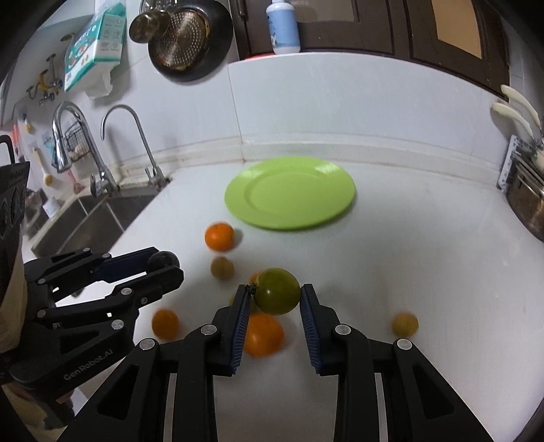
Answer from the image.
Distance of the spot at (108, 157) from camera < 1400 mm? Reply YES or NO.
YES
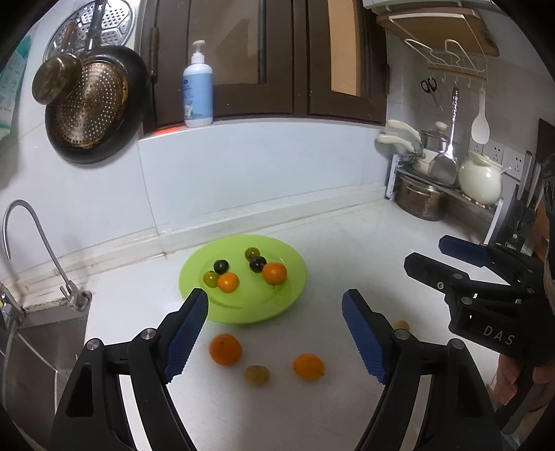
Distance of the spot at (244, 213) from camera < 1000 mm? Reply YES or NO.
YES
